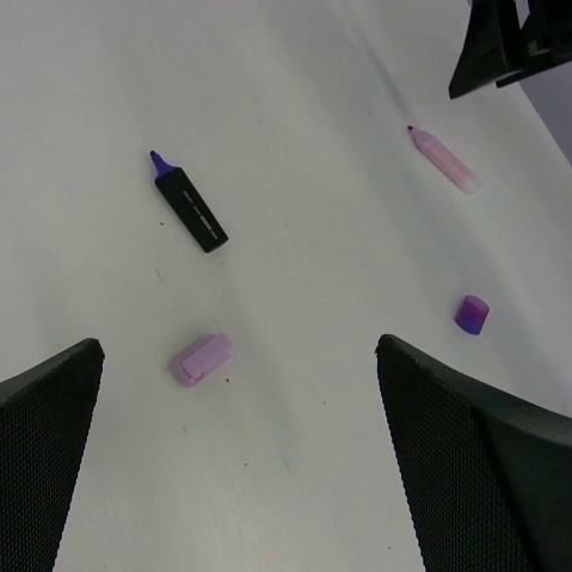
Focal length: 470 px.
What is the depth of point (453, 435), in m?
0.095
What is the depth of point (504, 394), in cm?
9.7
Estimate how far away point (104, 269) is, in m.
0.353
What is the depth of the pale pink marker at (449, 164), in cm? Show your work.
Physical span ≈ 10.6 cm
Edges: (408, 125), (476, 190)
Apparent span = √((476 - 408)² + (190 - 125)²) = 94 px
Depth = focal length · physical span / apparent span = 470 · 10.6 / 94 = 53.0 cm
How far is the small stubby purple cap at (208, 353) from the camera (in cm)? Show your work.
Physical span ≈ 4.8 cm
Edges: (175, 378), (228, 339)
Apparent span = √((228 - 175)² + (378 - 339)²) = 66 px
Depth = focal length · physical span / apparent span = 470 · 4.8 / 66 = 34.2 cm
